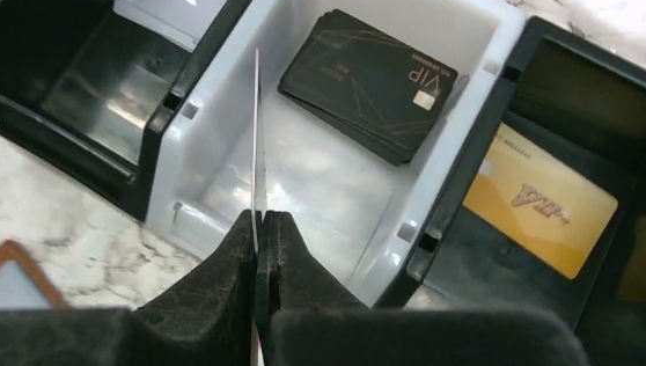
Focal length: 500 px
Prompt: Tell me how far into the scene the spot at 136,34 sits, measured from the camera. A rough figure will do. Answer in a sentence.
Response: That's 31 centimetres.

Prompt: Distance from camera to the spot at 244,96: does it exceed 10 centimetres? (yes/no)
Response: Yes

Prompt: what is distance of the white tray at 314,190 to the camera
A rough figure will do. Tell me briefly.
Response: About 30 centimetres.

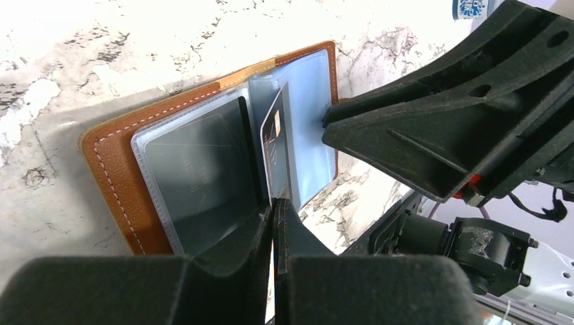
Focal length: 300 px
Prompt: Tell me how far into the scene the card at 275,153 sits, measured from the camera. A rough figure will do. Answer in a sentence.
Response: That's 15 centimetres.

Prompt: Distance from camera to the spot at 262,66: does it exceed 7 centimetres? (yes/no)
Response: Yes

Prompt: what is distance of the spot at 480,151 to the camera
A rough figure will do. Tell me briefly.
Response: About 16 centimetres.

